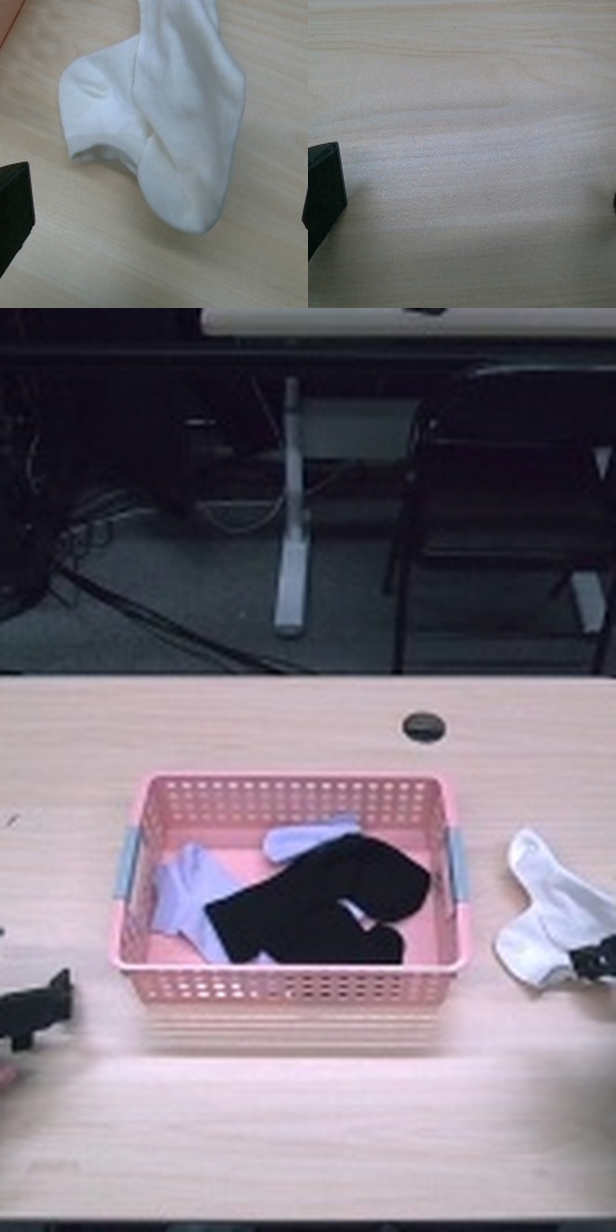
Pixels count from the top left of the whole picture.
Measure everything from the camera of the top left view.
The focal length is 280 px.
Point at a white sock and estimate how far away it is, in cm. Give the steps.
Position in the image: (172, 122)
Opposite edges: (59, 87), (239, 124)
Span in the image = sqrt((239 - 59)**2 + (124 - 87)**2) = 184 px
Actual span ~ 11.8 cm
Depth = focal length * actual span / span in the image = 280 * 11.8 / 184 = 18.0 cm
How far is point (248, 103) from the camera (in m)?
0.179
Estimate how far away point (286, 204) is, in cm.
17.1
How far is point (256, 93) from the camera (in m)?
0.180
